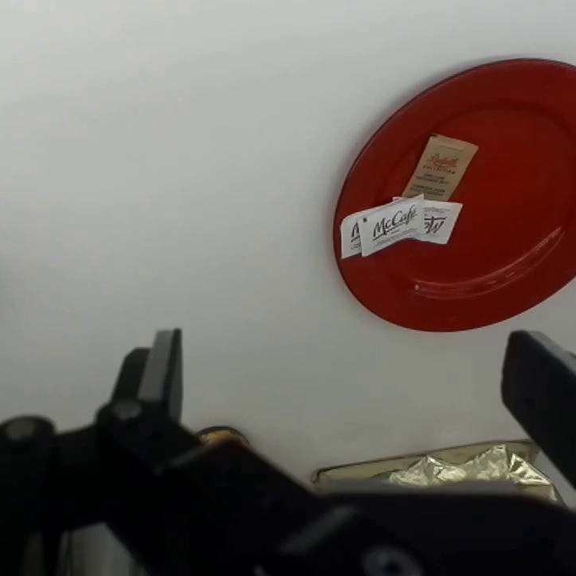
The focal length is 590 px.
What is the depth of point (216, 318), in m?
0.568
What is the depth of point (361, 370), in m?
0.628
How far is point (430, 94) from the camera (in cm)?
45.1
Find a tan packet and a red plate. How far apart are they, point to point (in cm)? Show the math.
Tan packet: at (447, 154), depth ≈ 48.9 cm
Red plate: at (543, 190), depth ≈ 52.1 cm
Difference across the image ≈ 10.0 cm
Depth difference = 52.1 − 48.9 = 3.2 cm
Total distance = √(difference across the image² + depth difference²) = √(10.0² + 3.2²) = 10.5 cm
